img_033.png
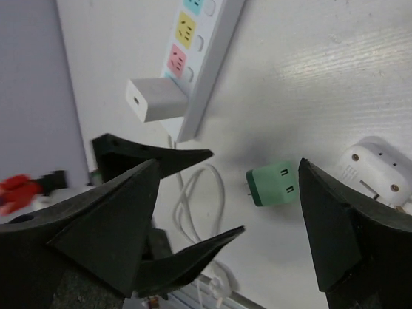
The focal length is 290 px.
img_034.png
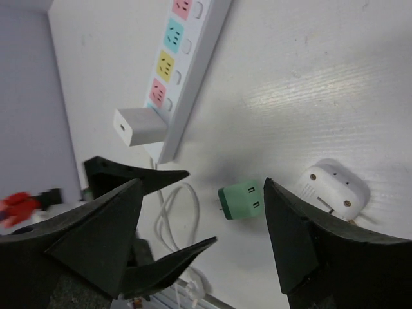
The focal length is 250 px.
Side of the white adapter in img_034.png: right.
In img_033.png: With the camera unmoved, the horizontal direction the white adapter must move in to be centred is left.
